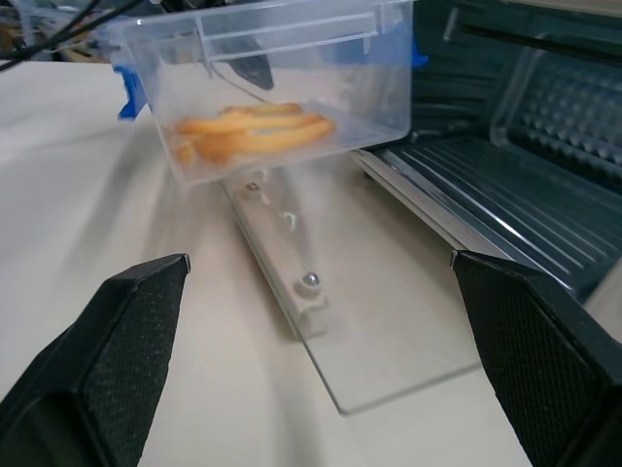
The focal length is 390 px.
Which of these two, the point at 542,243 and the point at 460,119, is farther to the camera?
the point at 460,119

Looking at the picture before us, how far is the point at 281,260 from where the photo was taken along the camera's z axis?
23.9 centimetres

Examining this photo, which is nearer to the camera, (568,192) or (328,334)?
(328,334)

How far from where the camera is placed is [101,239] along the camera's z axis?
0.913 feet

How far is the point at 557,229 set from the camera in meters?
0.300

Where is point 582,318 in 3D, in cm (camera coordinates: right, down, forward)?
(4.7, 1.4, 6.4)

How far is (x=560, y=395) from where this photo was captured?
62 mm

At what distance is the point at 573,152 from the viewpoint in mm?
387

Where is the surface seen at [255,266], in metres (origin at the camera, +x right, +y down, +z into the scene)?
(-0.034, 0.022, 0.262)

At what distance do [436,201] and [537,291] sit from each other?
24.7 cm

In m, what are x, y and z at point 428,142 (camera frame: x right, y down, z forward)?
(0.127, -0.094, 0.398)

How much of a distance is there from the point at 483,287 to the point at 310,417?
0.124m

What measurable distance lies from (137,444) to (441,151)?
383 millimetres

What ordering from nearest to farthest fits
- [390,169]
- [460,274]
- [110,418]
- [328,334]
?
[110,418] → [460,274] → [328,334] → [390,169]

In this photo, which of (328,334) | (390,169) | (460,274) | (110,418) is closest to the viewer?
(110,418)

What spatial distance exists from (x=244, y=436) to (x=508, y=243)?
215 mm

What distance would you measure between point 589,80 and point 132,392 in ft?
1.498

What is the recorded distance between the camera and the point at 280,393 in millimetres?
188

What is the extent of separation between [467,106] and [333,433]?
360 mm

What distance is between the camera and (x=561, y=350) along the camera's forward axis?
0.062 meters

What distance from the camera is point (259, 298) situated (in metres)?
0.237

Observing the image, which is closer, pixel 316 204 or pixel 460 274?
pixel 460 274

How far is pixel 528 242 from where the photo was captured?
10.76 inches
